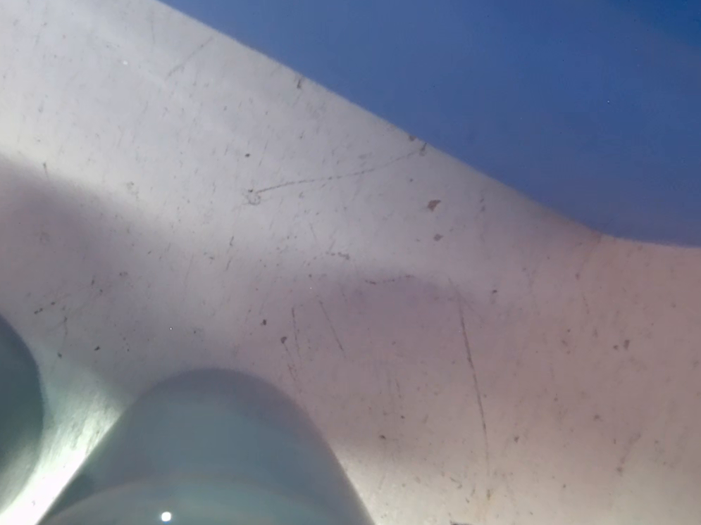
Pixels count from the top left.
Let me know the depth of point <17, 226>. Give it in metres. 0.128
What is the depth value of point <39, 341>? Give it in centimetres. 12.9
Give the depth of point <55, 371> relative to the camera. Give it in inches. 5.1
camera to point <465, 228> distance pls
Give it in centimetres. 16.3
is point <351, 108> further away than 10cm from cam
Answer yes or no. Yes
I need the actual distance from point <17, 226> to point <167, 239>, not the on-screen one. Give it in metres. 0.048
